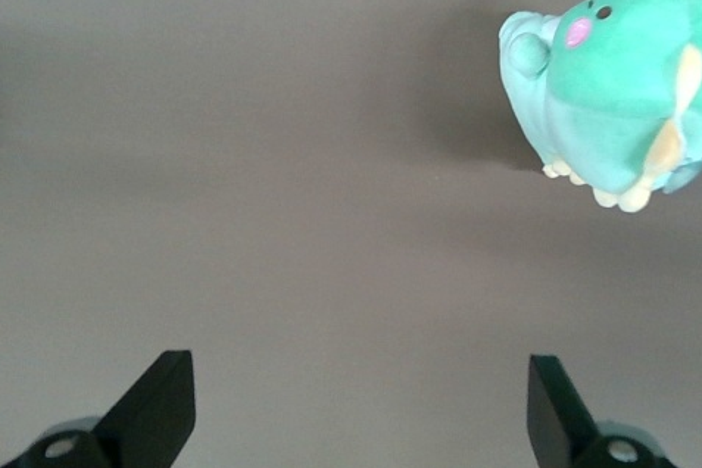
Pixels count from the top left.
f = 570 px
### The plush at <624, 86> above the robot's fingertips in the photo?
Yes.

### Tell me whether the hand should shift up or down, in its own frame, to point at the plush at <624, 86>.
Move the gripper up.

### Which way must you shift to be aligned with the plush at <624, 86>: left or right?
Pretty sure it's right.

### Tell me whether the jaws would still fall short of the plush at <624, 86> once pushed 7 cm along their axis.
Yes

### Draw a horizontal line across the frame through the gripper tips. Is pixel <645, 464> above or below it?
In the frame, pixel <645, 464> is below the gripper tips.

